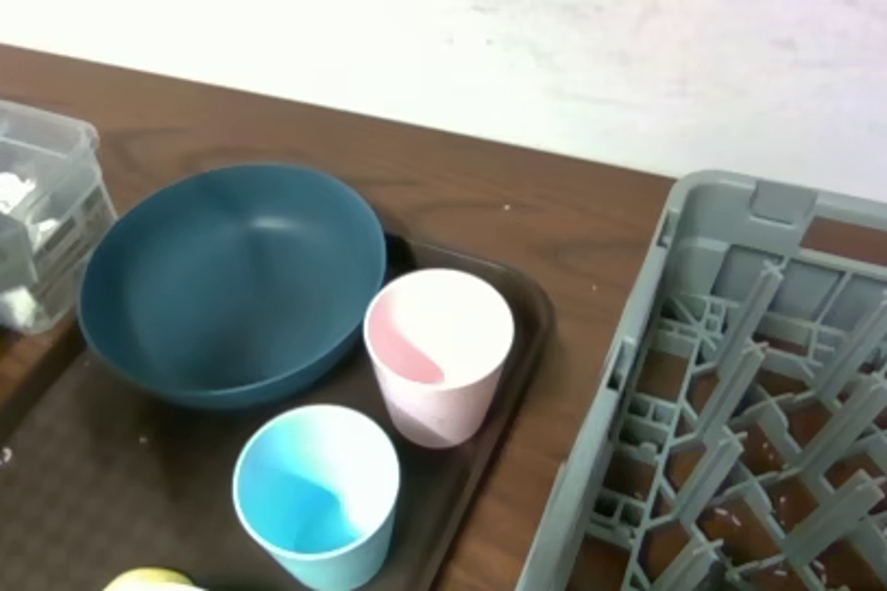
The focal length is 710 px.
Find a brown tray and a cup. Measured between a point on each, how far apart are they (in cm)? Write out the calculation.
Brown tray: pixel (110, 476), depth ≈ 43.2 cm
Cup: pixel (317, 476), depth ≈ 36.7 cm
Offset across the image ≈ 12.9 cm
Depth offset = 43.2 − 36.7 = 6.5 cm
Straight-line distance = √(offset across the image² + depth offset²) = √(12.9² + 6.5²) = 14.4 cm
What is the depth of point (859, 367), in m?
0.403
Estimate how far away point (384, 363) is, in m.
0.376
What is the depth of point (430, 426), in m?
0.383
